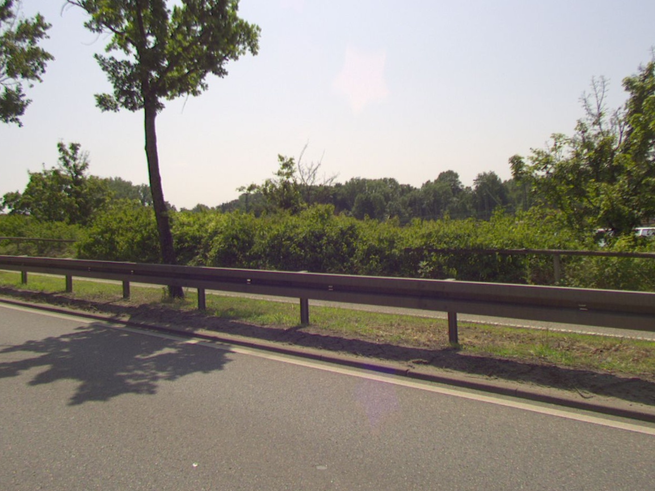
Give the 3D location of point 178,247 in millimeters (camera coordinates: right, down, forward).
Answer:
(-4000, 41, 14688)

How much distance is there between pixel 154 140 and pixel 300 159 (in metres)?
11.3

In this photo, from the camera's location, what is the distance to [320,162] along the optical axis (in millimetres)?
20630

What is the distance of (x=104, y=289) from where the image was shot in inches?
463

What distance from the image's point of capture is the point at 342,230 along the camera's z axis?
11.6 m

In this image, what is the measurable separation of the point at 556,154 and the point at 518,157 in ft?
2.34

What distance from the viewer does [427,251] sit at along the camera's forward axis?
10196 mm

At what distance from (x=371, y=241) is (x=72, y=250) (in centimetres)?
1241

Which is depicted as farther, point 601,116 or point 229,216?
point 229,216

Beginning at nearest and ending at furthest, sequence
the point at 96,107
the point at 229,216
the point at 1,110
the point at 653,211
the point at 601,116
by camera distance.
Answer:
the point at 96,107 < the point at 653,211 < the point at 601,116 < the point at 229,216 < the point at 1,110

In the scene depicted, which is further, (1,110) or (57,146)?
(57,146)

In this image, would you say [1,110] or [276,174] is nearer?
[1,110]

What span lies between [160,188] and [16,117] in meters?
12.8

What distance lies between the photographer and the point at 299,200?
20448mm

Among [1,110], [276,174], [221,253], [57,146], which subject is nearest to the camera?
[221,253]

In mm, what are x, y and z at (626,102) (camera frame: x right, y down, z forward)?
(5981, -2793, 11226)

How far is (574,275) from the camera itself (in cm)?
889

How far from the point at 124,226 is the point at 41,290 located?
524cm

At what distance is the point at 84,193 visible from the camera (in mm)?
24864

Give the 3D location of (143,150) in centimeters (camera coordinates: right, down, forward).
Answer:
(-317, -158, 933)

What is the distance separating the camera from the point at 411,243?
1048 cm

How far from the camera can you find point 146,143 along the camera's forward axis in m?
9.31

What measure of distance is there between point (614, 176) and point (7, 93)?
745 inches
